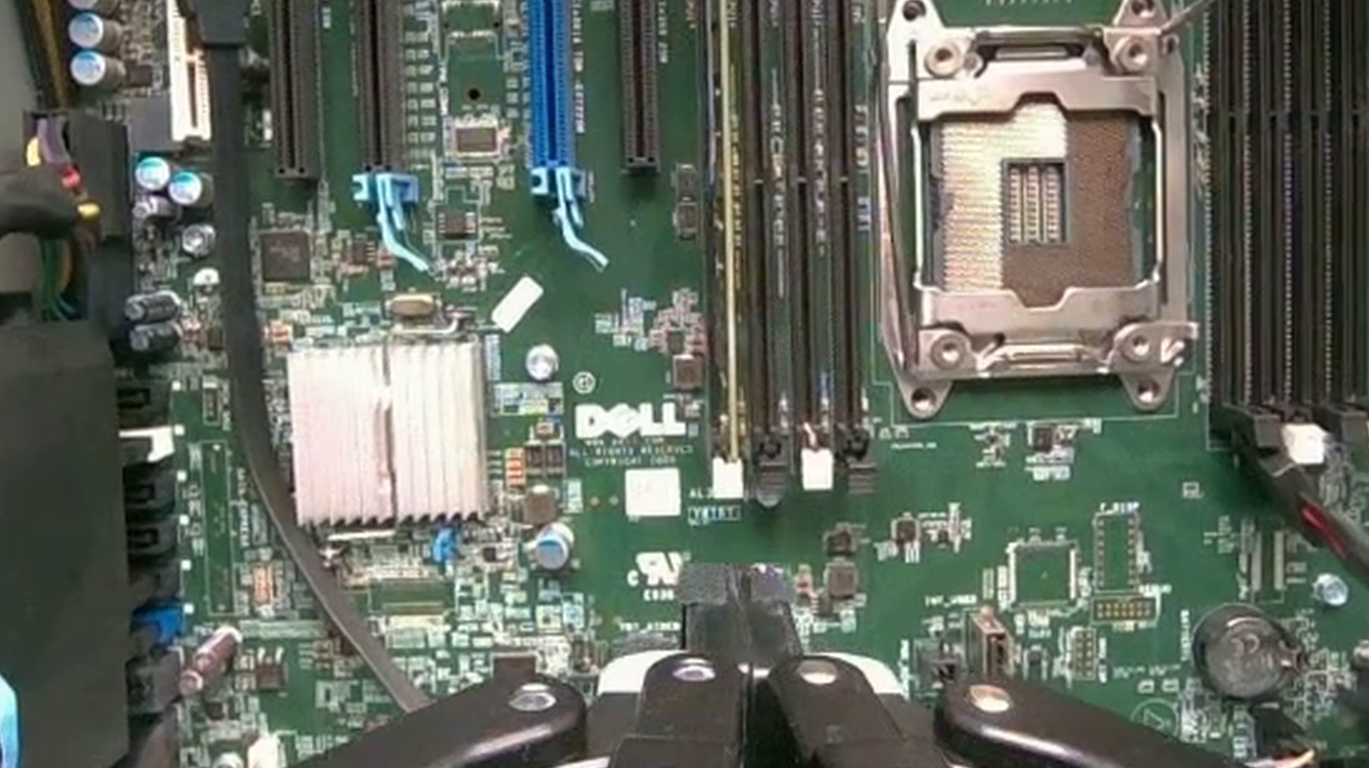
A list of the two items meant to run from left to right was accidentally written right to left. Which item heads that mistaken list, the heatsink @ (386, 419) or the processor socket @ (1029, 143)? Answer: the processor socket
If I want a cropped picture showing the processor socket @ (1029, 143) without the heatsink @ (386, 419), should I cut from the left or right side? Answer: left
